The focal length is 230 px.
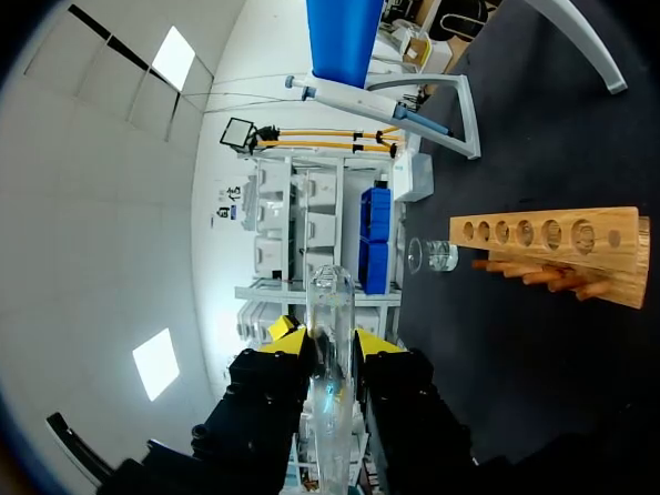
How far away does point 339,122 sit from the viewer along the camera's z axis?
7.430 feet

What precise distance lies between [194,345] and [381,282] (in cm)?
237.8

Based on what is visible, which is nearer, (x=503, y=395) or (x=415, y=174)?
(x=503, y=395)

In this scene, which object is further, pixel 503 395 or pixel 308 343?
pixel 503 395

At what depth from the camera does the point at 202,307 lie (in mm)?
2491

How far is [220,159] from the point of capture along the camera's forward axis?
7.640 ft

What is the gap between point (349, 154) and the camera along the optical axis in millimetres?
1766

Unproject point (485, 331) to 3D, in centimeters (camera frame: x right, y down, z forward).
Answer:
(23.7, 12.9, 28.3)

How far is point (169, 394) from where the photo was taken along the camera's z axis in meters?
1.70

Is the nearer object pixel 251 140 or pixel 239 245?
pixel 251 140

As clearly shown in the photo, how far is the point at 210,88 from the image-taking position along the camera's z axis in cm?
223.9

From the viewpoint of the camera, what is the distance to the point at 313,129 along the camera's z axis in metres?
2.28

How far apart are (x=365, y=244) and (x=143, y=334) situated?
91.04 inches

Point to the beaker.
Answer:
(439, 254)

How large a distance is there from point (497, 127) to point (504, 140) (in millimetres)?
27

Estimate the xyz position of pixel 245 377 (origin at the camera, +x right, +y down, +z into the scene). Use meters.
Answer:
(-0.035, 0.054, 0.081)

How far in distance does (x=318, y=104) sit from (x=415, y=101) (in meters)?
1.10

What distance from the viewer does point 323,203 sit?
70.50 inches
